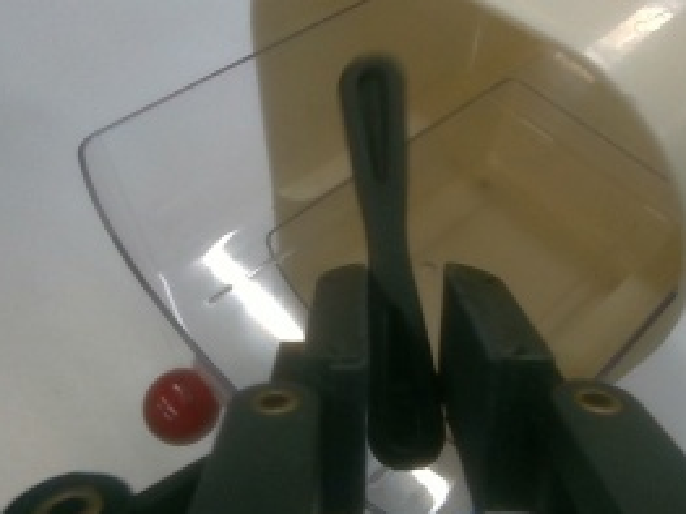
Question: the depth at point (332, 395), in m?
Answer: about 0.065 meters

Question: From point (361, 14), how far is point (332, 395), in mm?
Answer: about 139 millimeters

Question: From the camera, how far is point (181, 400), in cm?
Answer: about 12.2 centimeters

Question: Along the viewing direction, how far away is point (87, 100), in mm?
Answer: about 378 millimeters

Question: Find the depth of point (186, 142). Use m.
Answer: about 0.176 meters

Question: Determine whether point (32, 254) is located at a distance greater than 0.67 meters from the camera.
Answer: no

